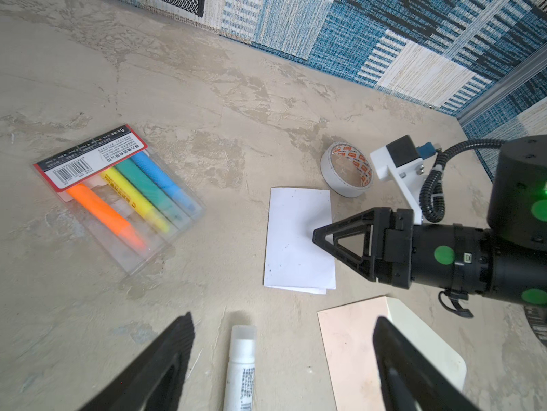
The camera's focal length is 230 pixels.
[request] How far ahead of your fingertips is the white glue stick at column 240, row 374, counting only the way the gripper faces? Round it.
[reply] 6 centimetres
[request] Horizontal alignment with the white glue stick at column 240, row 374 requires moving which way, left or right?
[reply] left
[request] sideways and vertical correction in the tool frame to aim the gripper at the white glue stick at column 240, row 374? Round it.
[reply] 3 centimetres to the left, 13 centimetres down
